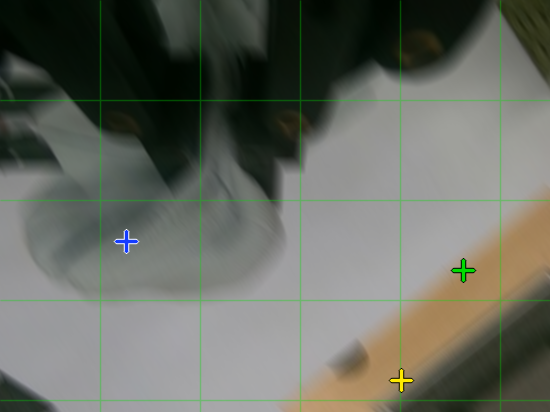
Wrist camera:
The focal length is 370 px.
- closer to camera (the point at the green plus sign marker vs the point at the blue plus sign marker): point at the blue plus sign marker
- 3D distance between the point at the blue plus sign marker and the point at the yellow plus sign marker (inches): 17.4
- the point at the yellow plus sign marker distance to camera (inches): 17.3
